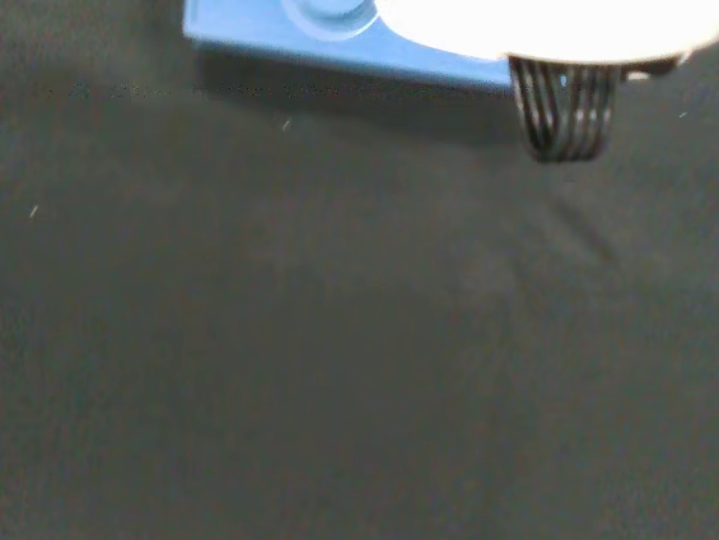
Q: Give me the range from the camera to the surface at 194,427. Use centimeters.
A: 29.0 centimeters
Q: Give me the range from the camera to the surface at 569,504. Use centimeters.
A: 29.1 centimeters
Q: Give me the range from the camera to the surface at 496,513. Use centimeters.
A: 28.8 centimeters
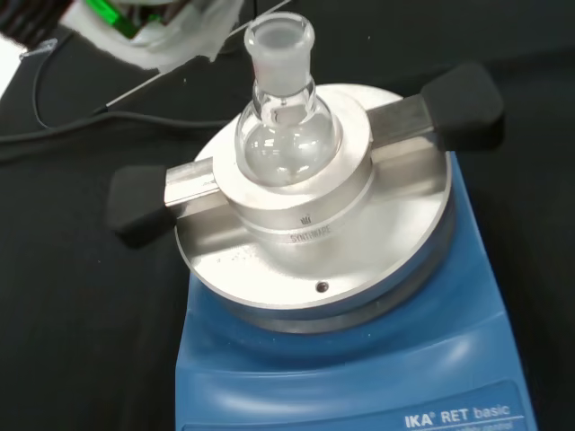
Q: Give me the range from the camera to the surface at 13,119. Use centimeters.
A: 56.7 centimeters
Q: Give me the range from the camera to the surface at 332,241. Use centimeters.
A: 26.3 centimeters
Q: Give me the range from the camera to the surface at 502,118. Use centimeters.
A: 24.9 centimeters
